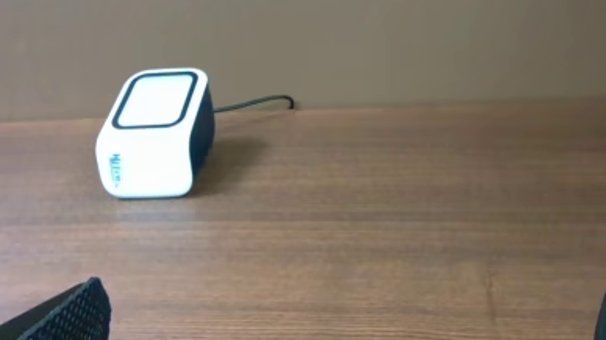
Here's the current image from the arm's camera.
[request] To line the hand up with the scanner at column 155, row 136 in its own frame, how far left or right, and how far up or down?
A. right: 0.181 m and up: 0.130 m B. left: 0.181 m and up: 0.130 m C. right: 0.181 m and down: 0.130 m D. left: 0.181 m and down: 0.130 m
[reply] D
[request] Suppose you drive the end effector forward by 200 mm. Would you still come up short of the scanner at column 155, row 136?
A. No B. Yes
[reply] B
